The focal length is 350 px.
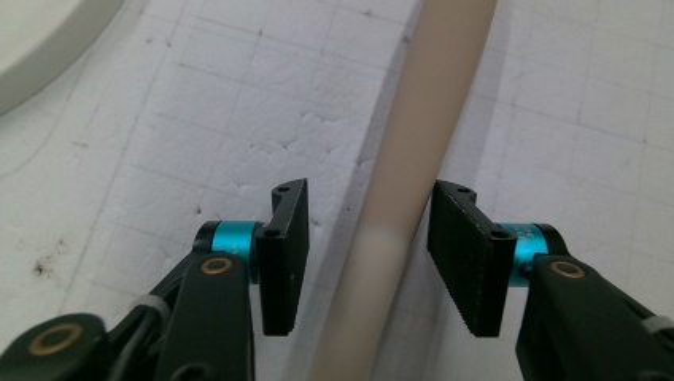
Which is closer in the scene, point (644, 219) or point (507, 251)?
point (507, 251)

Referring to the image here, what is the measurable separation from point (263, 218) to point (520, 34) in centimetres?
11.5

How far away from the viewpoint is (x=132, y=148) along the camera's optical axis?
0.385 feet

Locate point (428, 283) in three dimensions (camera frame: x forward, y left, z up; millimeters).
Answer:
(112, -30, -30)

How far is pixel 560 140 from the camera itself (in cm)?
12.1

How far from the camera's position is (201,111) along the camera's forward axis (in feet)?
0.393

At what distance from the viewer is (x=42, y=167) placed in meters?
0.116

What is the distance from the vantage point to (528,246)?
71 millimetres

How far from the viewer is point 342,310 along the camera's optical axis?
78 millimetres

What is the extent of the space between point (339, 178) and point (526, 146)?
0.067m

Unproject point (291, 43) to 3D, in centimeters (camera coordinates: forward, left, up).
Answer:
(12.4, 1.6, 5.3)

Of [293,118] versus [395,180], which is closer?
[395,180]

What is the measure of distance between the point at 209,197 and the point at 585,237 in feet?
0.419

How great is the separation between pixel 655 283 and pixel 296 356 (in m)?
0.121

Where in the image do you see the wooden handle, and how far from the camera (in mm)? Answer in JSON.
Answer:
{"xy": [412, 159], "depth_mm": 85}

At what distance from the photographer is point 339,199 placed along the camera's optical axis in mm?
116

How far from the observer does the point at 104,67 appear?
0.122m
